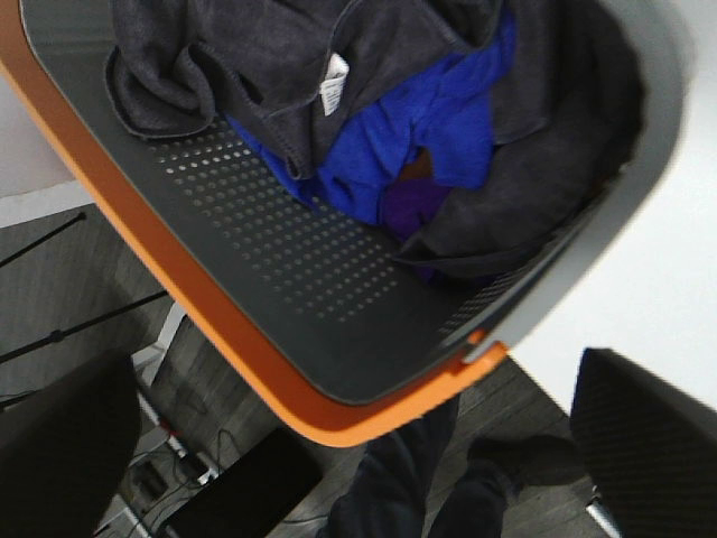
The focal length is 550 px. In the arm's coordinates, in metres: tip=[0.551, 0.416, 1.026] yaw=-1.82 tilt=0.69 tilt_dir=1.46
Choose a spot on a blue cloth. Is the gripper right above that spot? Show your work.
Blue cloth: at (447, 113)
Going straight down, the gripper lands at: (631, 162)
Gap right in the image ≈ -0.107 m
Gap up in the image ≈ 0.008 m
Image right, in the arm's axes = (cos(yaw), sin(yaw)) = (cos(-1.82), sin(-1.82)) = (-0.247, -0.969)
Image up, in the arm's axes = (-sin(yaw), cos(yaw)) = (0.969, -0.247)
Move = gap right * image right + gap up * image up = -0.107 * (-0.247, -0.969) + 0.008 * (0.969, -0.247) = (0.034, 0.102) m
Goal = tip + move = (0.551, 0.416) + (0.034, 0.102) = (0.585, 0.518) m
Distance to move = sqrt(0.034^2 + 0.102^2) = 0.108 m
Lined up (within 0.02 m)? 0.108 >= 0.02, so no
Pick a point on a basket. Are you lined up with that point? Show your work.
Basket: at (280, 246)
Going straight down, the gripper lands at: (631, 162)
Gap right in the image ≈ -0.193 m
Gap up in the image ≈ -0.087 m
Image right, in the arm's axes = (cos(yaw), sin(yaw)) = (cos(-1.82), sin(-1.82)) = (-0.247, -0.969)
Image up, in the arm's axes = (-sin(yaw), cos(yaw)) = (0.969, -0.247)
Move = gap right * image right + gap up * image up = -0.193 * (-0.247, -0.969) + (-0.087) * (0.969, -0.247) = (-0.037, 0.209) m
Goal = tip + move = (0.551, 0.416) + (-0.037, 0.209) = (0.514, 0.625) m
Distance to move = sqrt((-0.037)^2 + 0.209^2) = 0.212 m
Lined up (within 0.02 m)? 0.212 >= 0.02, so no
